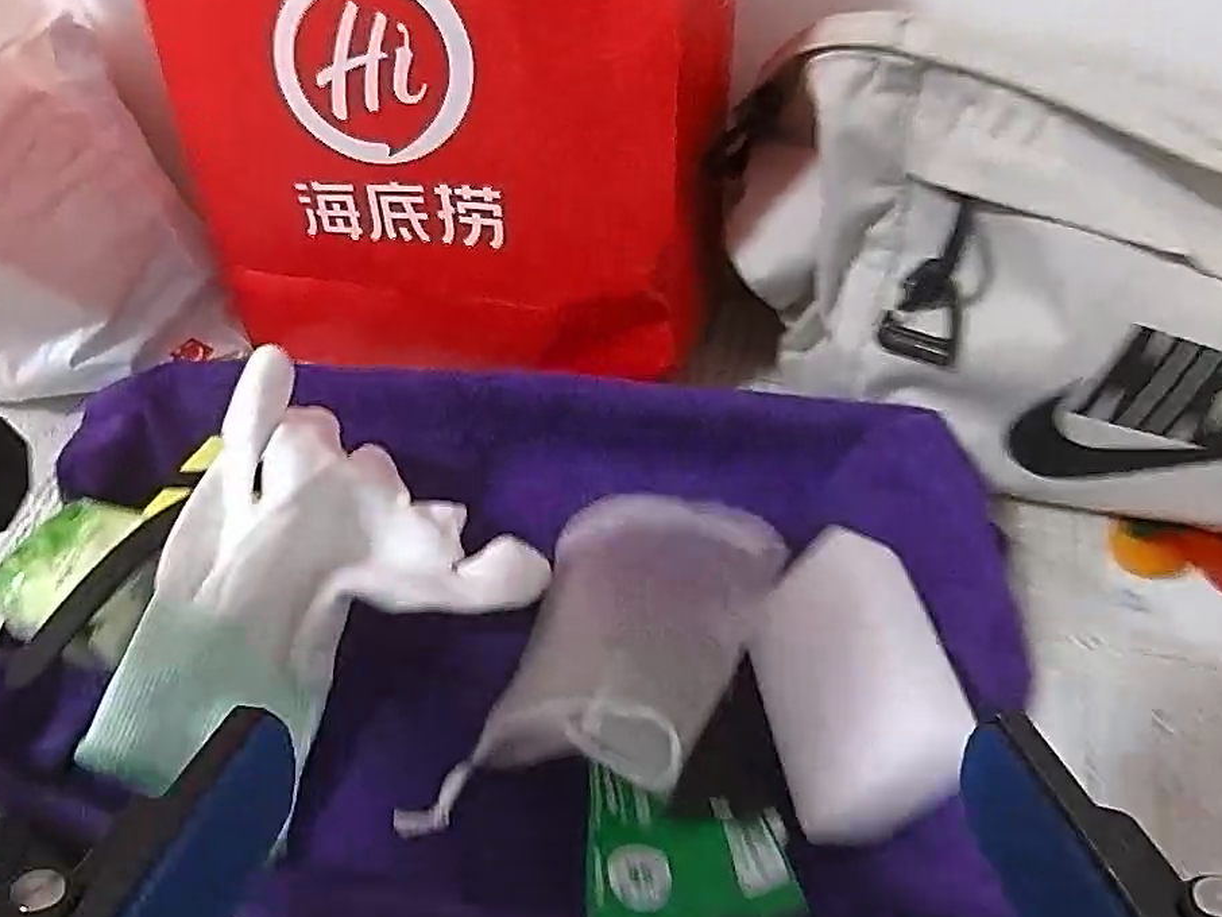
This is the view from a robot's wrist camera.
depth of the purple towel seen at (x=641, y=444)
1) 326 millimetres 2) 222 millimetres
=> 1
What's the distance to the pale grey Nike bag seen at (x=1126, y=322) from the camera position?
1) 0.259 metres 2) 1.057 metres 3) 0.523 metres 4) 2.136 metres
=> 1
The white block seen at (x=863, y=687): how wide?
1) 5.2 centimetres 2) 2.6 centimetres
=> 1
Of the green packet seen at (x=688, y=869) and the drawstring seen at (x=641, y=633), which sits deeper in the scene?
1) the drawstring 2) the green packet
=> 1
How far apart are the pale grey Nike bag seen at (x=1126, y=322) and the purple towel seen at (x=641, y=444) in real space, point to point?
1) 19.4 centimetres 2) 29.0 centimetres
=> 1
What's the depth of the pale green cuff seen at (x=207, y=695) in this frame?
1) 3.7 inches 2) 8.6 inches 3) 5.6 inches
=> 2
